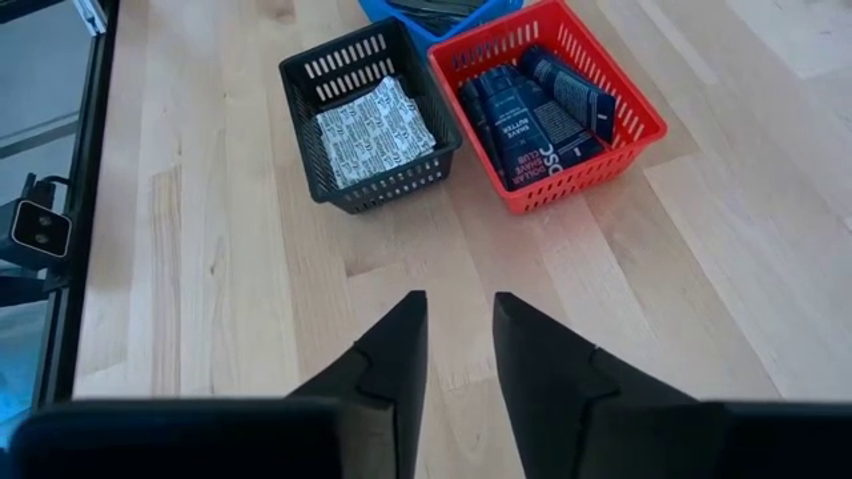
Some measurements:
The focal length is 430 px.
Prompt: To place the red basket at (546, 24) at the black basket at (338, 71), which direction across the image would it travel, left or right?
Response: left

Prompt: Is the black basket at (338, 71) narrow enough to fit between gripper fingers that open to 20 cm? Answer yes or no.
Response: yes

